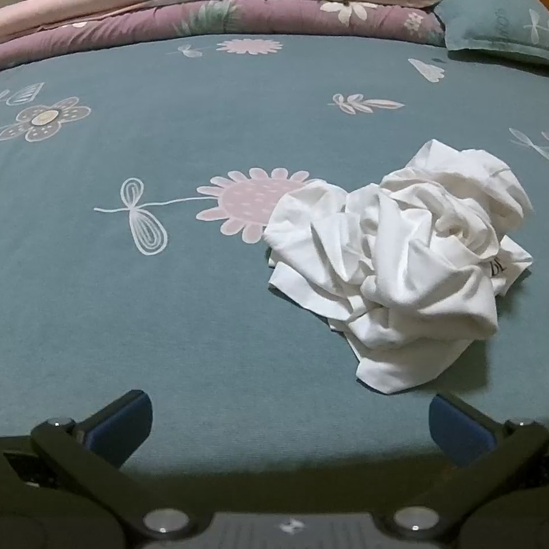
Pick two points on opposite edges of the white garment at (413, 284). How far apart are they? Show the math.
Real size ≈ 15.9 cm
Endpoints: (378, 183), (443, 371)
Size in the image = √((443 - 378)² + (371 - 183)²) = 199 px
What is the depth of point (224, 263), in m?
0.39
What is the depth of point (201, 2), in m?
0.91
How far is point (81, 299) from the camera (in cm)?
35.2
